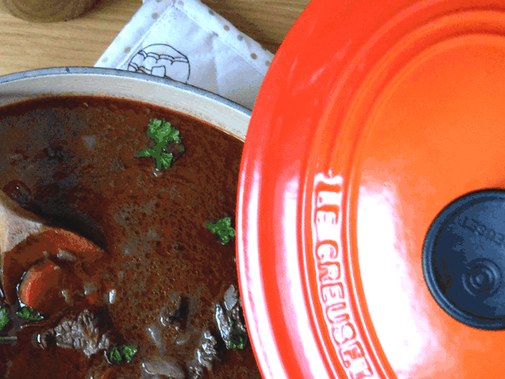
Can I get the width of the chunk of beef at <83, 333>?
2.9 centimetres.
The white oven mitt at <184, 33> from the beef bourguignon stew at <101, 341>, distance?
16.6 centimetres.
